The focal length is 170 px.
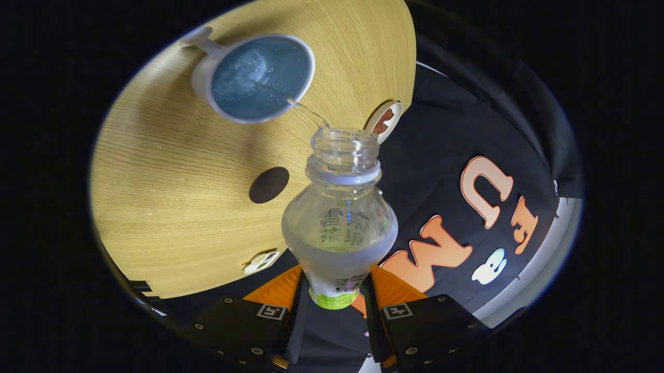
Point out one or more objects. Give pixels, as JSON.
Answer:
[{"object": "dark round coaster", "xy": [269, 185]}, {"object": "small round sticker", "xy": [385, 122]}, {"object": "handle", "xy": [210, 45]}, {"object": "clear plastic bottle", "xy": [340, 217]}, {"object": "round wooden table", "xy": [170, 196]}]

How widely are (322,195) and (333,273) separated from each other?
48 mm

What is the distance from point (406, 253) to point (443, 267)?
0.207 m

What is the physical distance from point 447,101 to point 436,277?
3.434 ft

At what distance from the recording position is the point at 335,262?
7.3 centimetres

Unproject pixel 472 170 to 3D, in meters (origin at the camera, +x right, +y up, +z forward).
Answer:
(0.636, 0.125, 0.607)

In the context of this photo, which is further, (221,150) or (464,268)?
(464,268)

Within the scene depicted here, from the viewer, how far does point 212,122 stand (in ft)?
0.538

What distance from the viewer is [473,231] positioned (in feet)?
1.853

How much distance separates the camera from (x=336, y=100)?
12.65 inches

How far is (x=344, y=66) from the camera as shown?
24.6 cm

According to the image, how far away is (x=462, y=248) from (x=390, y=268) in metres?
0.348

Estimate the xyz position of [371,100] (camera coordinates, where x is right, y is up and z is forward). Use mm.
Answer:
(97, 304, 409)

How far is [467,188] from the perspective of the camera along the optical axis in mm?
605

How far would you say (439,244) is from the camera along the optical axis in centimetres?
60.3

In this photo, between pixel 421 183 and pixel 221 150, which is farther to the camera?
pixel 421 183

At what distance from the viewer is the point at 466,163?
62.1cm

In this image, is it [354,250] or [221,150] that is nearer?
[354,250]
